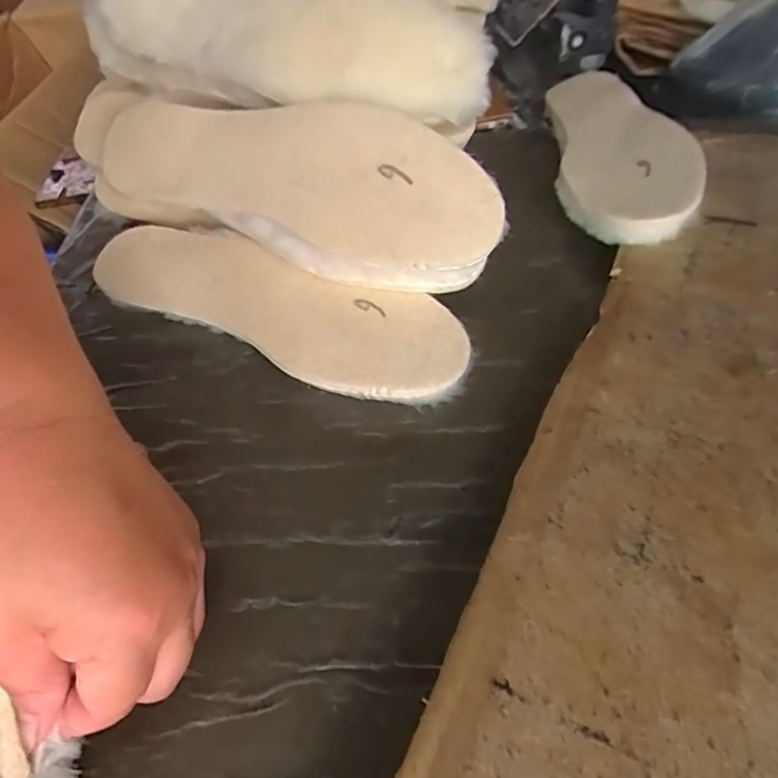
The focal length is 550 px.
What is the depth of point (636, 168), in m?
0.444
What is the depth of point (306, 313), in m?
0.357
